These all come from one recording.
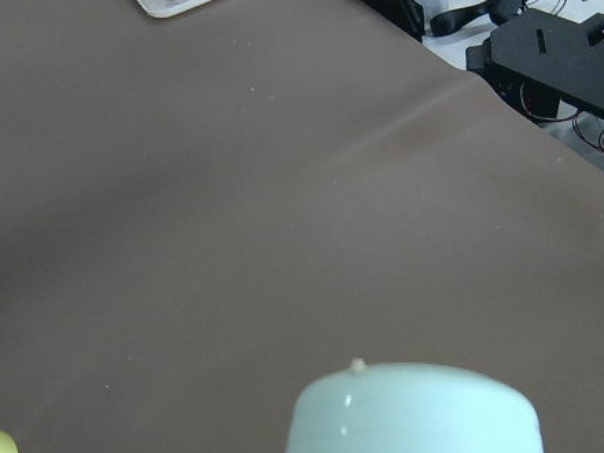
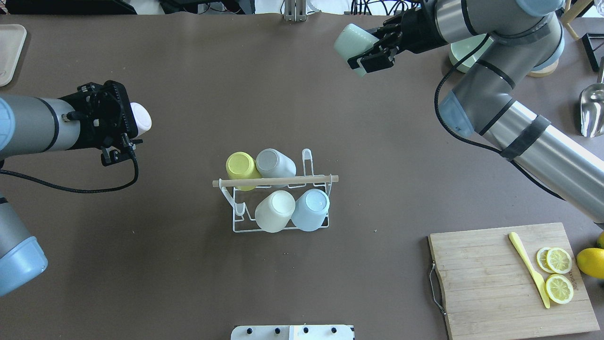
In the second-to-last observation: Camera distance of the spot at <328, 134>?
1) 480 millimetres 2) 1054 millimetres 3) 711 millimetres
3
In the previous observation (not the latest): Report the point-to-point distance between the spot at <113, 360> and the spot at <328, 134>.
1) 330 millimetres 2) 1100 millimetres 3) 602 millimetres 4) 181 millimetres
1
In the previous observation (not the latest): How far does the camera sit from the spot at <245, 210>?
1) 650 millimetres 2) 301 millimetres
1
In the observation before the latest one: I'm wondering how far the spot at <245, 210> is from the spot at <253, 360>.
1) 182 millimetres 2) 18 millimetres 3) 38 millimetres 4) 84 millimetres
1
